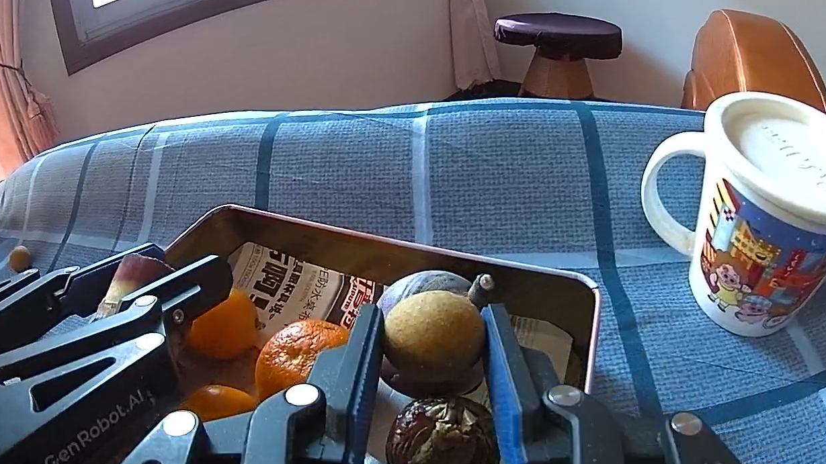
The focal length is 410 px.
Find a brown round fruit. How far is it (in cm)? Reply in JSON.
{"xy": [436, 330], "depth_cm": 10.4}
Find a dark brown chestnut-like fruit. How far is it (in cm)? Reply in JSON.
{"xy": [440, 442], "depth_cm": 11.5}
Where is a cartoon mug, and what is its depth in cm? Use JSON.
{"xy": [772, 230], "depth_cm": 12.0}
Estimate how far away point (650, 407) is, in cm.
14.3
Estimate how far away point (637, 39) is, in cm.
189.5
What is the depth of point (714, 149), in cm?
14.3
